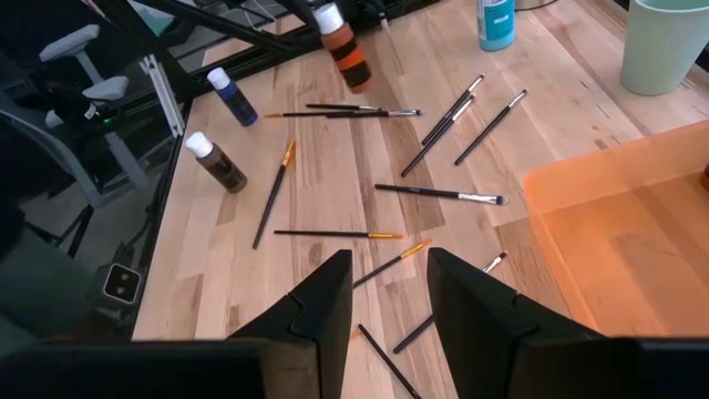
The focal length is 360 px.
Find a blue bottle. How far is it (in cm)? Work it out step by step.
Pixel: (493, 17)
Edge pixels: (478, 25), (514, 25)
Size in the image = 514 - 478 = 36 px
Physical size ≈ 5.0 cm
Depth = focal length · physical size / size in the image = 360 · 5.0 / 36 = 50.0 cm
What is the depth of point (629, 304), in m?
0.293
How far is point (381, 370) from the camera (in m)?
0.324
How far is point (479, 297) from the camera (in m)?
0.073
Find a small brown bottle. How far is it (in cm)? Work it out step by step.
Pixel: (213, 159)
Edge pixels: (190, 136), (242, 187)
Size in the image = √((242 - 190)² + (187 - 136)²) = 73 px
Physical size ≈ 10.0 cm
Depth = focal length · physical size / size in the image = 360 · 10.0 / 73 = 49.3 cm
